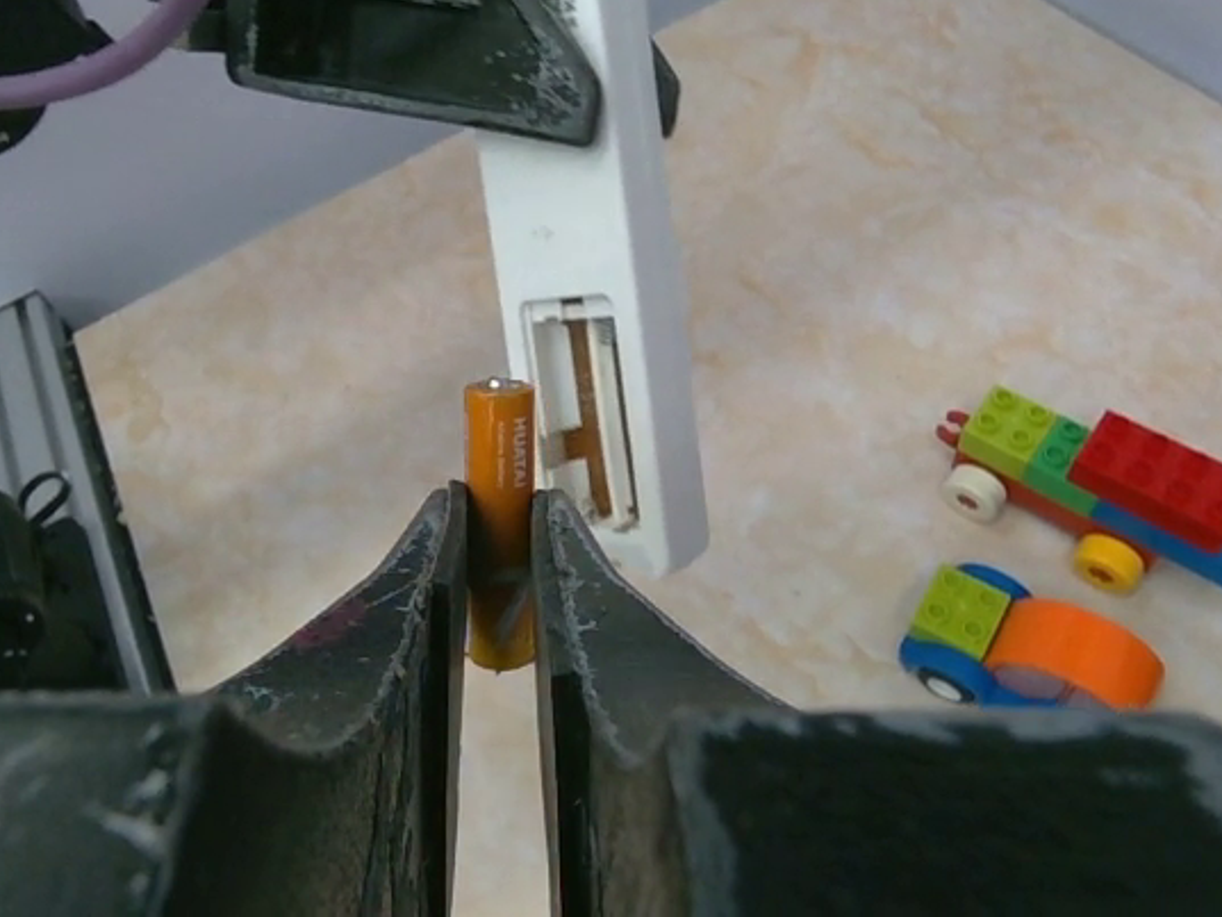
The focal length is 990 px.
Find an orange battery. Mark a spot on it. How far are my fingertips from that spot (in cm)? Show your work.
Where the fingertips would meet: at (502, 513), depth ≈ 14.9 cm
Orange battery: at (499, 451), depth ≈ 14.2 cm
Ahead = object depth - fingertip depth = 14.2 - 14.9 = -0.7 cm
Right of the fingertips ≈ 0.0 cm
Down from the fingertips ≈ -1.0 cm
Straight-line distance = √(ahead² + right² + down²) = √((-0.7)² + 0.0² + (-1.0)²) = 1.2 cm
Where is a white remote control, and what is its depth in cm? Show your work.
Pixel: (592, 189)
Edge pixels: (488, 222), (671, 197)
Apparent size = √((671 - 488)² + (222 - 197)²) = 185 px
True size ≈ 3.8 cm
Depth = focal length · true size / apparent size = 990 · 3.8 / 185 = 20.3 cm
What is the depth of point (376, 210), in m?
0.694
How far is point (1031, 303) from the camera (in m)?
0.548
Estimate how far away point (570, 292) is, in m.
0.201
